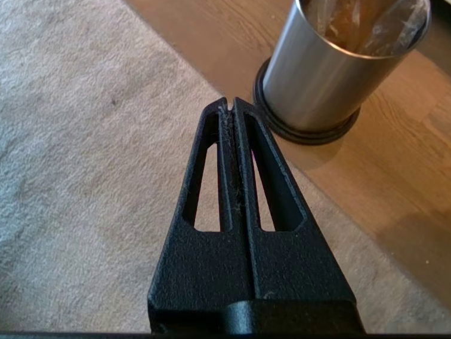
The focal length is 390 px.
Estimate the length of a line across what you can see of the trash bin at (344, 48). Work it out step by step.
Physical span ~ 17.9 cm
Opposite edges: (292, 6), (383, 79)
Span in pixels = sqrt((383 - 292)**2 + (79 - 6)**2) = 117 px
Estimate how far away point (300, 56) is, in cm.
61.0
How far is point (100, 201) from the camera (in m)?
0.751
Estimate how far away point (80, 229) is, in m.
0.731
